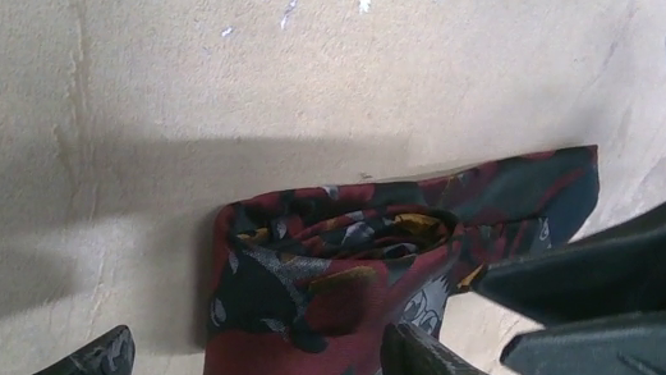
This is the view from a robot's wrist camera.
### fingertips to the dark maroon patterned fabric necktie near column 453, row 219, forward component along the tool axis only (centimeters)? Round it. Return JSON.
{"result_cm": 6}

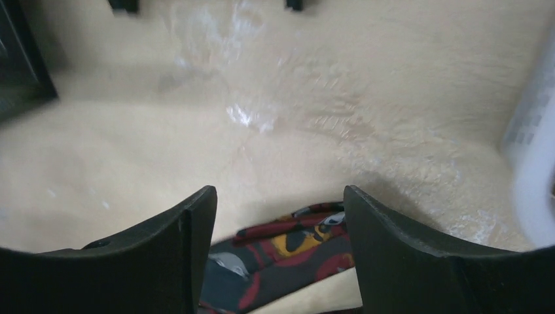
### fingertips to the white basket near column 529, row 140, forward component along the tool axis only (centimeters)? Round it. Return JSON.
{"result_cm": 6}

